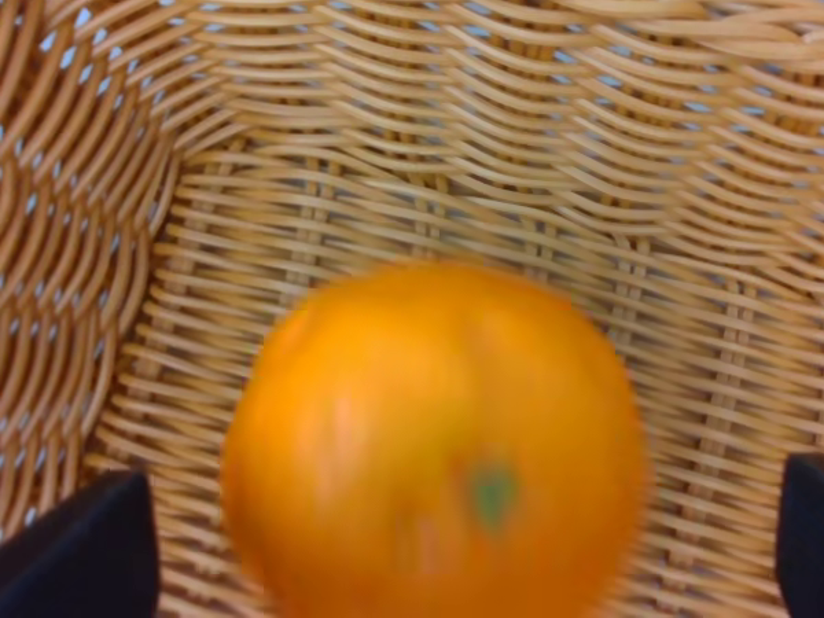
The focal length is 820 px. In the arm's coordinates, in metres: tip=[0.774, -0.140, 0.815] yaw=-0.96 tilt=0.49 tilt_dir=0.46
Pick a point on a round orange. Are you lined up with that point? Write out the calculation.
Round orange: pixel (434, 459)
Going straight down, the gripper lands at: (451, 481)
Gap right in the image: about -0.003 m
Gap up in the image: about 0.005 m
Image right, in the arm's axes = (cos(yaw), sin(yaw)) = (cos(-0.96), sin(-0.96)) = (0.574, -0.819)
Image up, in the arm's axes = (-sin(yaw), cos(yaw)) = (0.819, 0.574)
Move = gap right * image right + gap up * image up = -0.003 * (0.574, -0.819) + 0.005 * (0.819, 0.574) = (0.002, 0.005) m
Target = tip + move = (0.774, -0.140) + (0.002, 0.005) = (0.776, -0.135) m
Distance to move = sqrt(0.002^2 + 0.005^2) = 0.005 m
Lined up (within 0.02 m)? 0.005 < 0.02, so yes
